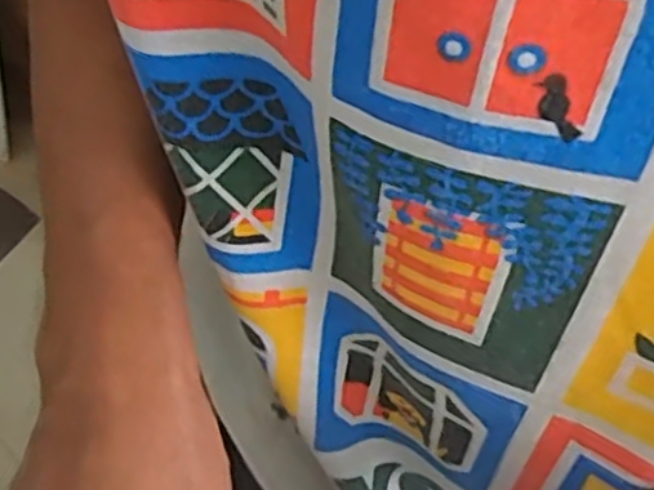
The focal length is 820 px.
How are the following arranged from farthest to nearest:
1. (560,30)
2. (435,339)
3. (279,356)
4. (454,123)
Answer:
(279,356) > (435,339) > (454,123) > (560,30)

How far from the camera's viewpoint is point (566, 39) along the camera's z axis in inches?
7.33

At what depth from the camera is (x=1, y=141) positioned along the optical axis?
1990 mm

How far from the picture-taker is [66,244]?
284 millimetres

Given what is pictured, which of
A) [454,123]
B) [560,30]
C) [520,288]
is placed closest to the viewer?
[560,30]

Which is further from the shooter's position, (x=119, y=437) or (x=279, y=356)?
(x=279, y=356)

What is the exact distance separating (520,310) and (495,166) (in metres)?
0.054

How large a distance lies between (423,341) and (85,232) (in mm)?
121

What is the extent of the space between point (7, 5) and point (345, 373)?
1.757 m

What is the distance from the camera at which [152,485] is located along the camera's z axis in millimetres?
258

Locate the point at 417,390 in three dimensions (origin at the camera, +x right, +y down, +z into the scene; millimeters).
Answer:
(31, 52, 302)

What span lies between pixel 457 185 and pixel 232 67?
7.9 cm

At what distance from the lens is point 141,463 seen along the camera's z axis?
0.258 m

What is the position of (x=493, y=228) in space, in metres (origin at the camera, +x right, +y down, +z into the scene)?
(0.044, -0.004, 0.230)

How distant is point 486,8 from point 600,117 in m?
0.038

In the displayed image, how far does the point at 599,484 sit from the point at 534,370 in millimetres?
49

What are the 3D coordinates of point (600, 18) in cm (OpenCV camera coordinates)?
(5.7, -4.8, 18.2)

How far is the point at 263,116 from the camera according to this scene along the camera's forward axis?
0.262 m

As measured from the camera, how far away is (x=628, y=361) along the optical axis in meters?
0.248

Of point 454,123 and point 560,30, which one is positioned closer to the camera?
point 560,30

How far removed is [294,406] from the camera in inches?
12.66

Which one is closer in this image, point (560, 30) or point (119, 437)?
point (560, 30)

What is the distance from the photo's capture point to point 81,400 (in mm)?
263
